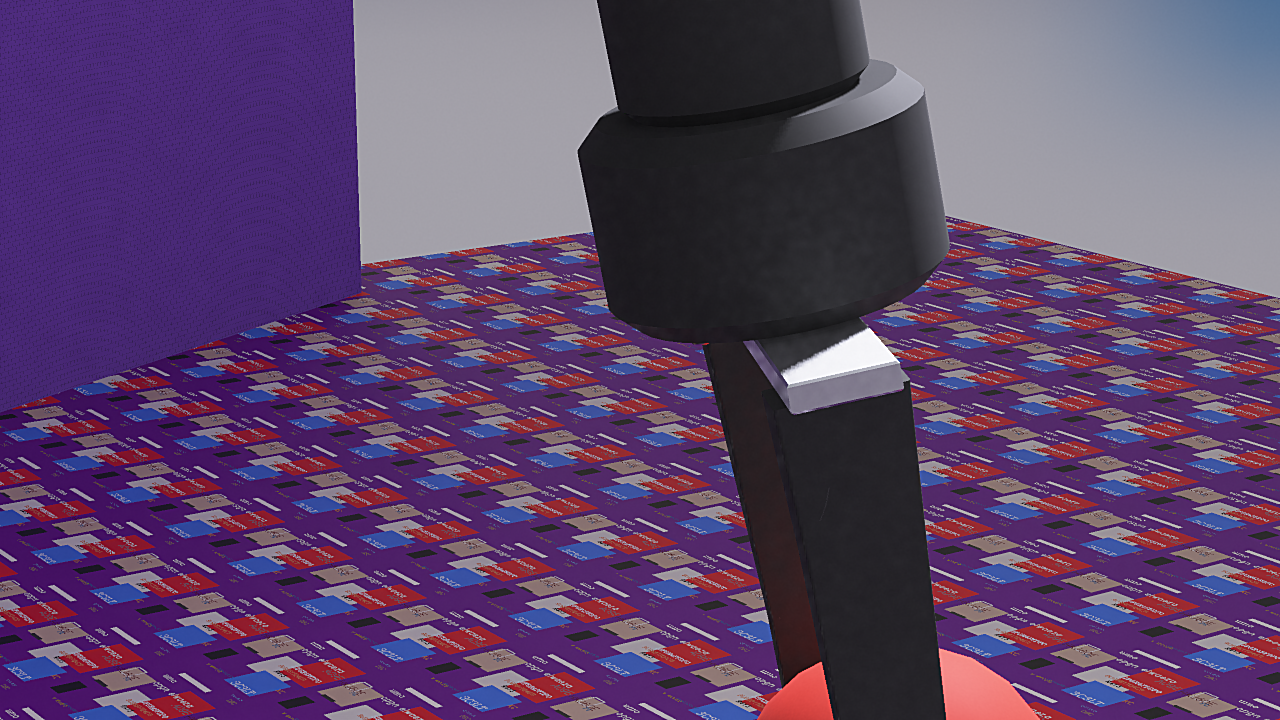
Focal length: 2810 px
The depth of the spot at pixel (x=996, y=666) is 3.76m.
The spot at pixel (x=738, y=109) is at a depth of 0.55m.
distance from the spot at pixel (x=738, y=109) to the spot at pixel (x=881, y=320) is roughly 5.16m
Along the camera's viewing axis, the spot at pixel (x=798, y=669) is 0.65m out.
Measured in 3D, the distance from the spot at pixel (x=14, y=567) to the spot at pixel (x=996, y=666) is 1.47m.
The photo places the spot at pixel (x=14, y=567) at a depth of 4.18m.
